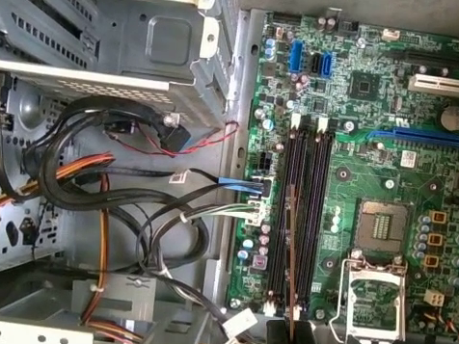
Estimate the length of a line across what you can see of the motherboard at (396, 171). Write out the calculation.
Actual size ≈ 24.6 cm
Opposite edges: (374, 340), (415, 32)
Size in pixels = √((415 − 374)² + (340 − 32)²) = 311 px
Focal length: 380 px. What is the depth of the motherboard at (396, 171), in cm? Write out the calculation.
Distance = focal length × actual size / size in pixels = 380 × 24.6 / 311 = 30.1 cm
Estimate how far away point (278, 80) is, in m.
0.304
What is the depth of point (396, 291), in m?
0.320
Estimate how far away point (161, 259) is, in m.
0.281
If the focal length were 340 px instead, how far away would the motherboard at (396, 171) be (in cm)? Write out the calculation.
Distance = focal length × actual size / size in pixels = 340 × 24.6 / 311 = 26.9 cm
